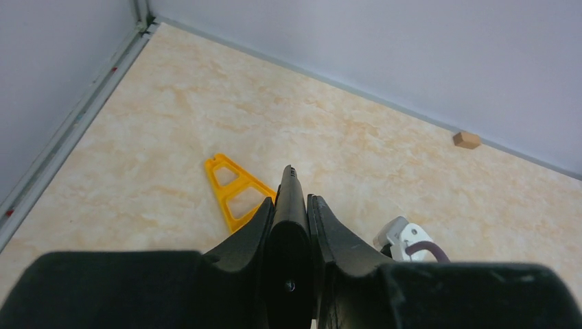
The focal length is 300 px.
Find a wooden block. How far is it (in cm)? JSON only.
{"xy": [465, 140], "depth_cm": 65.1}
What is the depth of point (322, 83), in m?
0.628
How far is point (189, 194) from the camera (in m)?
0.442
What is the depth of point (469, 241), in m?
0.553
